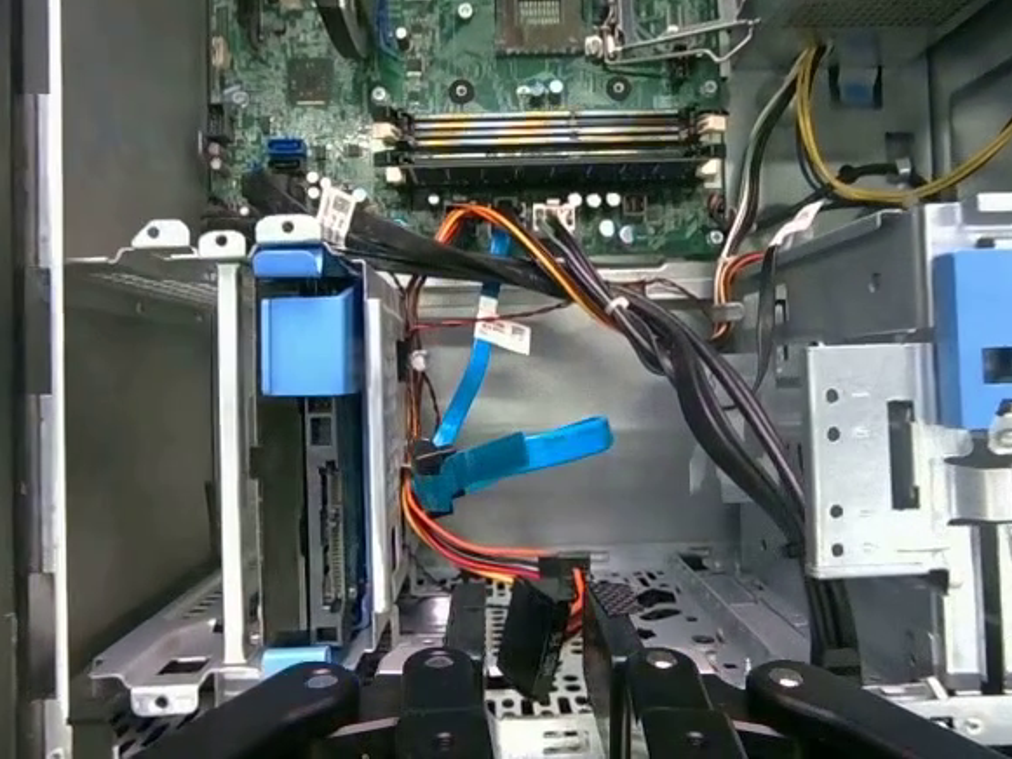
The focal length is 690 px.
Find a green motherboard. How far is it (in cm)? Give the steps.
Pixel: (481, 9)
Edges: (213, 92), (723, 92)
Span in the image = 723 - 213 = 510 px
True span ~ 24.3 cm
Distance = focal length * true span / span in the image = 690 * 24.3 / 510 = 32.9 cm
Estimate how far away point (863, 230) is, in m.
0.204
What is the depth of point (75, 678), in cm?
17.8
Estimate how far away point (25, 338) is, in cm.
17.0
